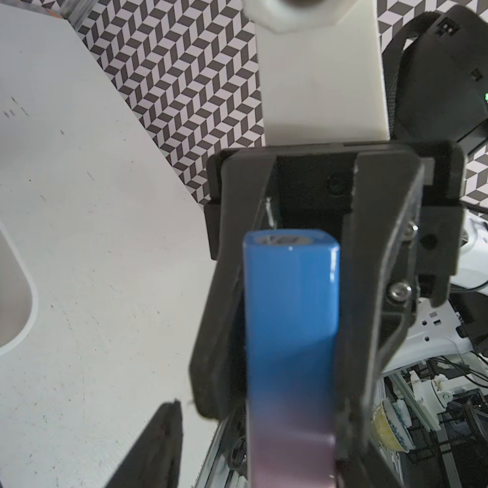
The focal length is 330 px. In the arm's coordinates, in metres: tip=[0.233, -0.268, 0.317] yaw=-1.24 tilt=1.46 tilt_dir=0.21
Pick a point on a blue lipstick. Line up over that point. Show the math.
Blue lipstick: at (290, 311)
Going straight down, the gripper lands at: (236, 407)
Error right in the image ≈ -0.015 m (as if seen from straight overhead; perspective puts the point's pixel right of the landing spot)
Error up in the image ≈ 0.006 m
Image right, in the arm's axes = (cos(yaw), sin(yaw)) = (cos(-1.24), sin(-1.24)) = (0.325, -0.946)
Image up, in the arm's axes = (-sin(yaw), cos(yaw)) = (0.946, 0.325)
Move = error right * image right + error up * image up = -0.015 * (0.325, -0.946) + 0.006 * (0.946, 0.325) = (0.001, 0.016) m
Target = tip + move = (0.233, -0.268) + (0.001, 0.016) = (0.234, -0.252) m
Length of the move = sqrt(0.001^2 + 0.016^2) = 0.016 m
Lined up already (within 0.02 m)? 0.016 < 0.02, so yes
